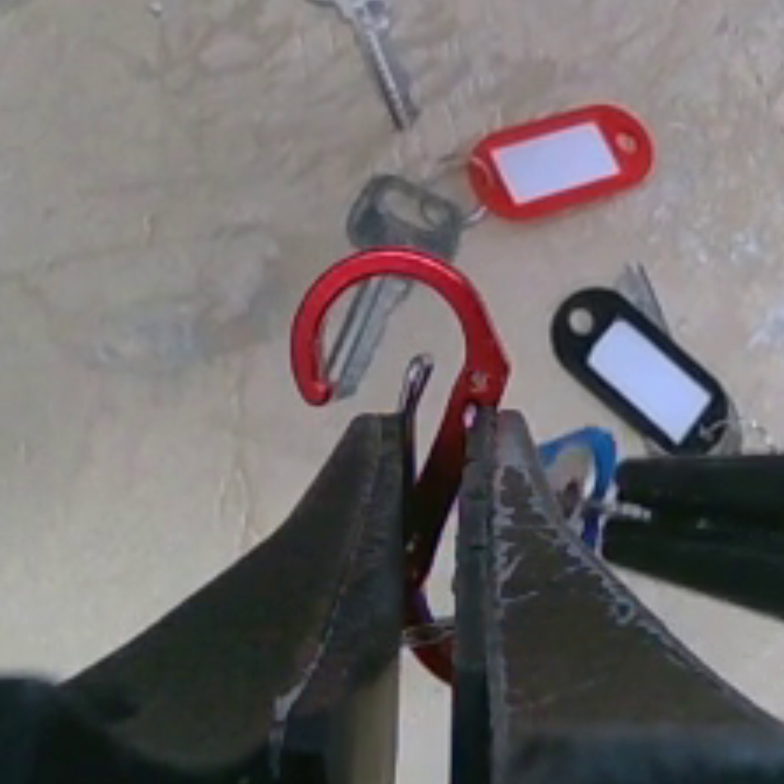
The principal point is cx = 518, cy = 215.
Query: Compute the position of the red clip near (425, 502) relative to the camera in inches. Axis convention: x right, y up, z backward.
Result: (-0.3, -1.0, -4.6)
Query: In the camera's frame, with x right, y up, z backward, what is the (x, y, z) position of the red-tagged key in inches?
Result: (0.3, 0.4, -12.4)
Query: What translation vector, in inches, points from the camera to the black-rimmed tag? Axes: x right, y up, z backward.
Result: (0.9, -1.2, -12.3)
